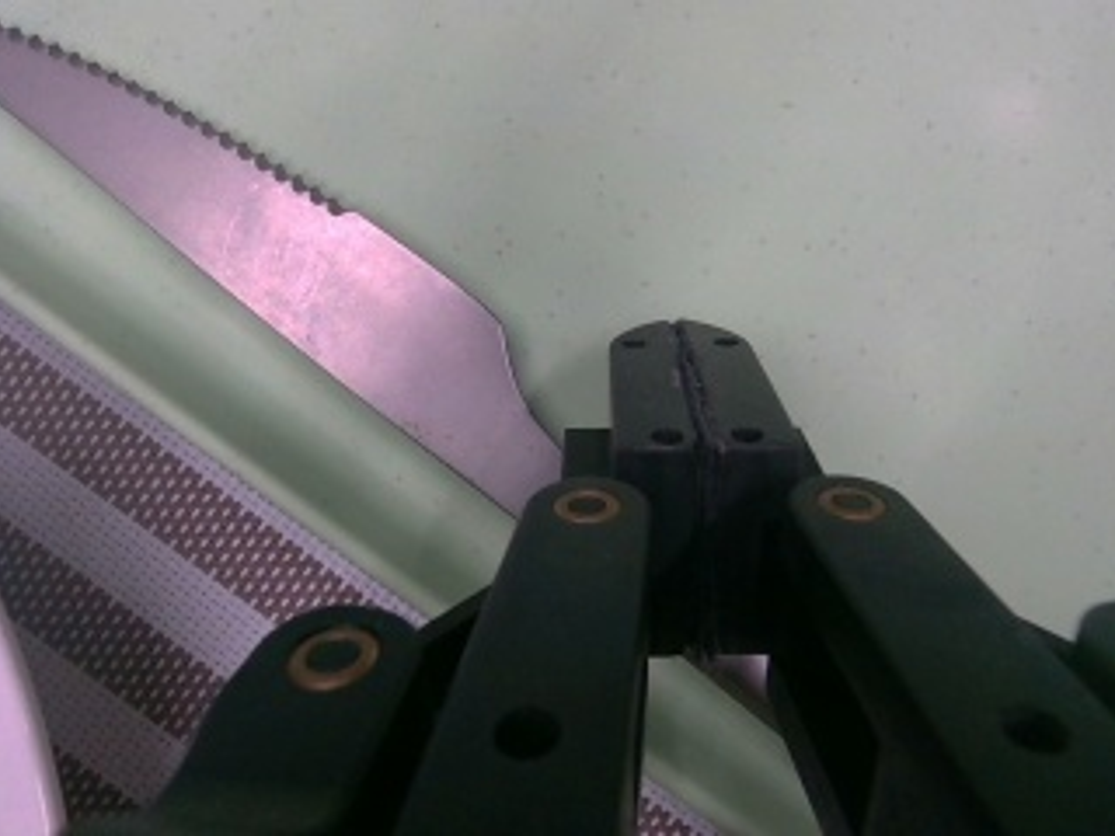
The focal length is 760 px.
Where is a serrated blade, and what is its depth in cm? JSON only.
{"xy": [329, 280], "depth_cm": 11.1}
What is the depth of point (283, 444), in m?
0.107
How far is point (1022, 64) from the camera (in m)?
0.113
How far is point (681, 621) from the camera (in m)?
0.083
